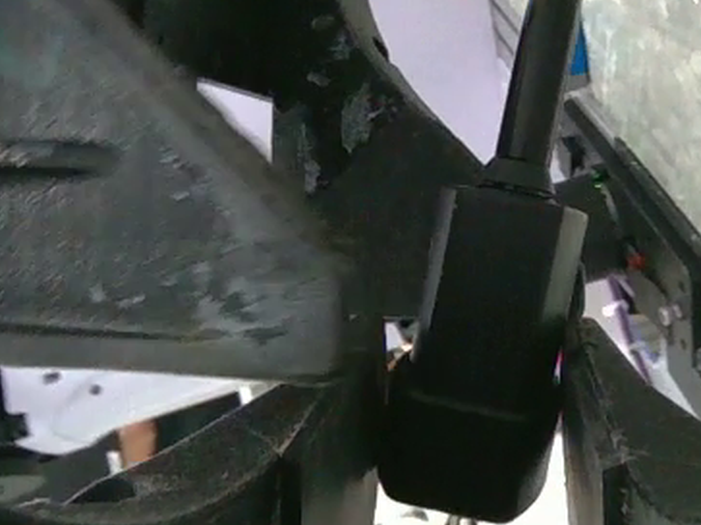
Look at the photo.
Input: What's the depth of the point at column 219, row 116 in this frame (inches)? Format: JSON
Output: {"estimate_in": 3.9}
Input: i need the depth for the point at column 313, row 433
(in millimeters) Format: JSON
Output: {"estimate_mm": 95}
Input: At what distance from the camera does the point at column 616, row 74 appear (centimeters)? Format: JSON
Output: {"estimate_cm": 43.1}
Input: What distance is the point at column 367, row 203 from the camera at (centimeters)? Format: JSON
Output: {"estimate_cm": 19.4}
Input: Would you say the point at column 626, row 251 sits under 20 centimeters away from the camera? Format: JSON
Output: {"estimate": false}
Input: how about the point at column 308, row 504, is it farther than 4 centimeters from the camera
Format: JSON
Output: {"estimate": true}
